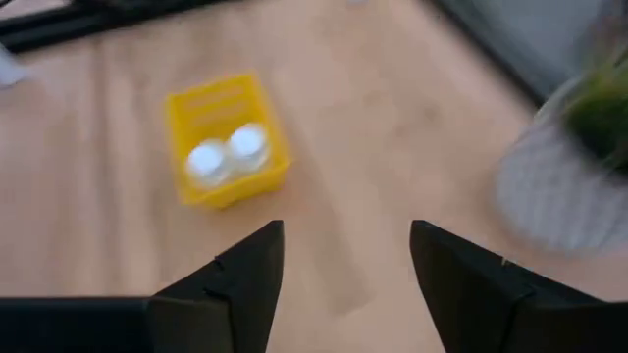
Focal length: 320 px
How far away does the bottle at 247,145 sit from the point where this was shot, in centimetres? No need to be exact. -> 32 cm
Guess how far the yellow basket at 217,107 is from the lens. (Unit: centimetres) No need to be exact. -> 41 cm
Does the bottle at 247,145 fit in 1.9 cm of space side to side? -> no
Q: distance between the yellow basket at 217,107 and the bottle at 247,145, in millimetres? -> 126 mm
